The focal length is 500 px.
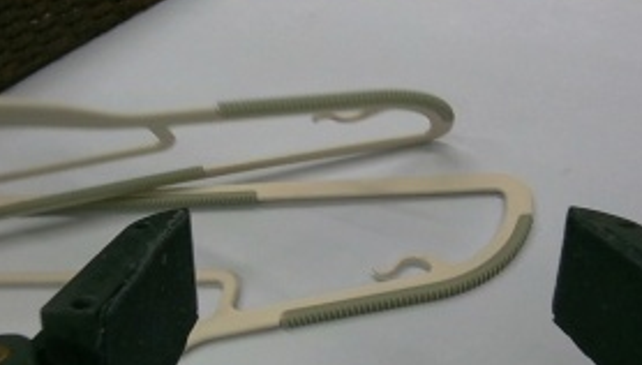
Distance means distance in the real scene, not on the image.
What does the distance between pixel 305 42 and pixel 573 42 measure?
19.2cm

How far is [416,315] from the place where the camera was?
7.78 inches

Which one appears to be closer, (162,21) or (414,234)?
(414,234)

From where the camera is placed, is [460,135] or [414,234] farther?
[460,135]

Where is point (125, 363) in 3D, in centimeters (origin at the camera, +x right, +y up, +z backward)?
(-2.7, -2.5, -6.9)

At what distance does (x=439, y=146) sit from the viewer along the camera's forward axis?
0.275 m

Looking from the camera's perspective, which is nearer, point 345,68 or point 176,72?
point 345,68

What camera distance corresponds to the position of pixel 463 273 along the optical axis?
0.675ft

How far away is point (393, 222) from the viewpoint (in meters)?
0.237

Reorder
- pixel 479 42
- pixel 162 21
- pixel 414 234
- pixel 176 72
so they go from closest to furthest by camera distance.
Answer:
pixel 414 234 → pixel 479 42 → pixel 176 72 → pixel 162 21

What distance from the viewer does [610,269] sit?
0.272ft

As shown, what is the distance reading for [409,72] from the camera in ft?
1.112

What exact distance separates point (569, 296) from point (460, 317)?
0.102 metres

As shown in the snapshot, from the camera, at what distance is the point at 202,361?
0.649 ft

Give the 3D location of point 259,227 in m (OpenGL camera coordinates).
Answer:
(-0.030, -0.023, -0.251)

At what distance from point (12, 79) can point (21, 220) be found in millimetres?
187

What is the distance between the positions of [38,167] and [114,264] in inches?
11.44

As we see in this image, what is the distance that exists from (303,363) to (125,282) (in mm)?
132

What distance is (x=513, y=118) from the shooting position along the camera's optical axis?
28.3cm

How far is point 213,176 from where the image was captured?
288mm

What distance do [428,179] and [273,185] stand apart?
8.1cm

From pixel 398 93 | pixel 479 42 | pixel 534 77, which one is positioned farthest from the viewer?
pixel 479 42

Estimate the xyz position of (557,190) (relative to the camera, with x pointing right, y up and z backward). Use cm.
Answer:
(11.3, -0.4, -23.6)
